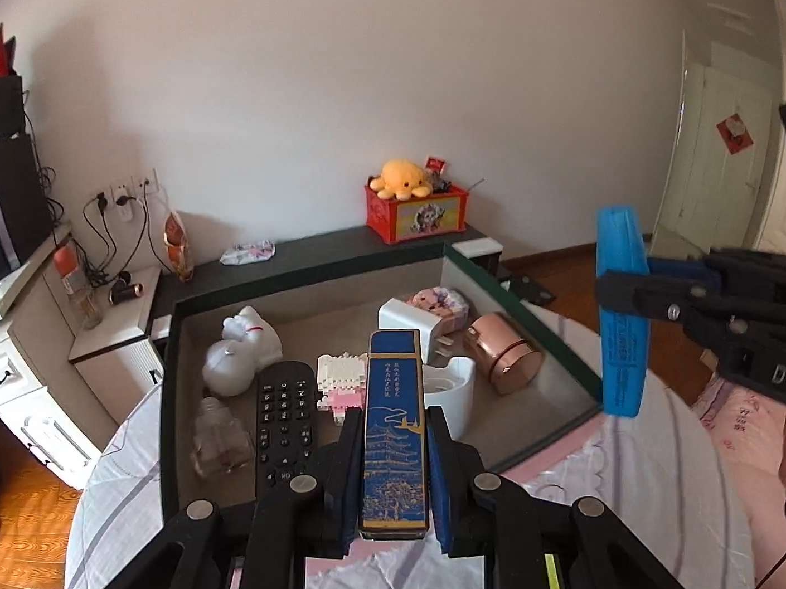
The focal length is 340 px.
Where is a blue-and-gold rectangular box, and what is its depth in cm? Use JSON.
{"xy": [393, 491], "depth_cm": 9.1}
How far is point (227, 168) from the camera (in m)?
0.95
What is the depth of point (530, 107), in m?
1.25
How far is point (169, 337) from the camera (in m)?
0.23
